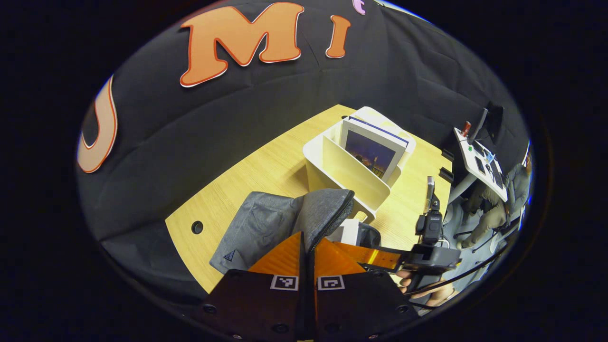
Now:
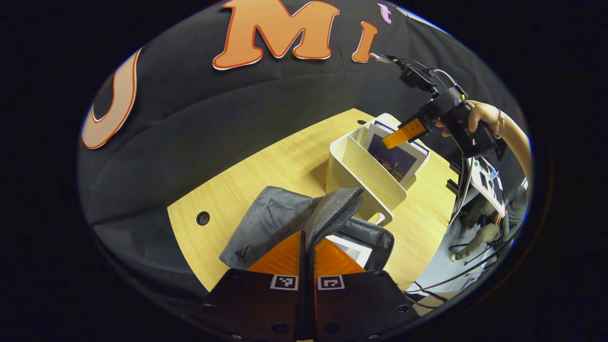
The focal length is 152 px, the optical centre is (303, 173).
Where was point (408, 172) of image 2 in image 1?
[389, 166]
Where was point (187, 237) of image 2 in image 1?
[186, 246]
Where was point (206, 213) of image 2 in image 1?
[199, 223]
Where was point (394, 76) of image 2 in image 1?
[374, 68]
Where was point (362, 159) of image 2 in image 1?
[339, 158]
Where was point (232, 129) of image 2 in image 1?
[212, 141]
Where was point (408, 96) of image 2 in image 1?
[392, 87]
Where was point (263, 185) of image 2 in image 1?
[249, 191]
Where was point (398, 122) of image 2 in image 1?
[379, 115]
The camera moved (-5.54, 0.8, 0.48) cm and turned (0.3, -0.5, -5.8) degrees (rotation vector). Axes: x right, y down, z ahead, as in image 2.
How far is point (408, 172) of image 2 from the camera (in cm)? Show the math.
In image 1: (389, 166)
Lens distortion: too large to triangulate
Estimated depth ≈ 32.8 cm
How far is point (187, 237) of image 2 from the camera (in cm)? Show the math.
In image 1: (186, 246)
Lens distortion: too large to triangulate
Estimated depth ≈ 36.2 cm
